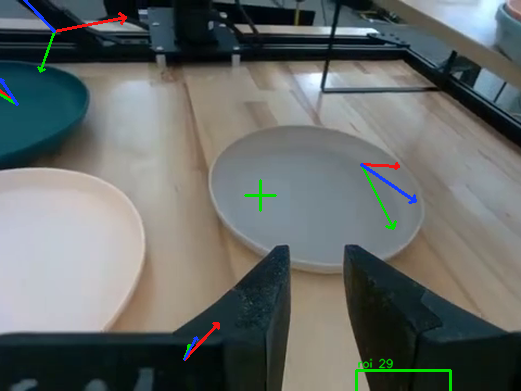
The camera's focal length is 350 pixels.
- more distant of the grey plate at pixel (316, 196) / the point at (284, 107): point at (284, 107)
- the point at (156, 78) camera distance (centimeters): 46.8
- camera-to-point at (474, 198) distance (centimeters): 34.1
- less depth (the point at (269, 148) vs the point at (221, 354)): point at (221, 354)
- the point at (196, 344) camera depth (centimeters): 3.7
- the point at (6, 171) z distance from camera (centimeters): 29.1
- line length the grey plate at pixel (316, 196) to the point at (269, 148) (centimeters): 8.3
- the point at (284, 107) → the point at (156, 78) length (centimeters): 17.1
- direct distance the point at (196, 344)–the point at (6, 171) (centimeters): 32.0
